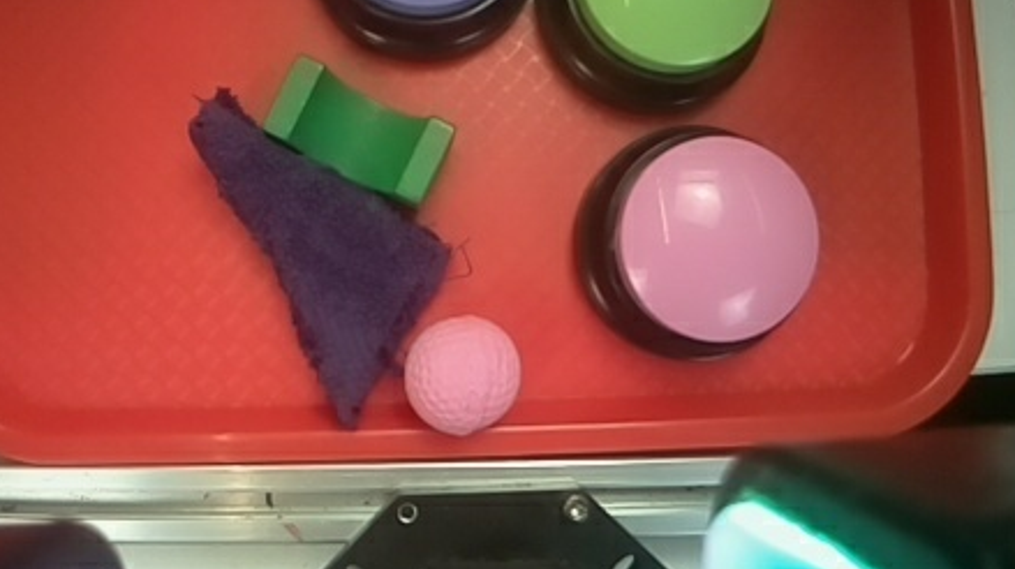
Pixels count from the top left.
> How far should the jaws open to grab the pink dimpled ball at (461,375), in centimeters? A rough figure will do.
4 cm
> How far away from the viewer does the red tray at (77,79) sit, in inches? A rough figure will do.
11 in
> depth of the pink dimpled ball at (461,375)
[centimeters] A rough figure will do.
26 cm
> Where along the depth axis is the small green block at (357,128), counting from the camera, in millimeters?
277 mm
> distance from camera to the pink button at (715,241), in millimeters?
259 mm
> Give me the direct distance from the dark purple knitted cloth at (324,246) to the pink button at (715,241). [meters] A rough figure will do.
0.14 m
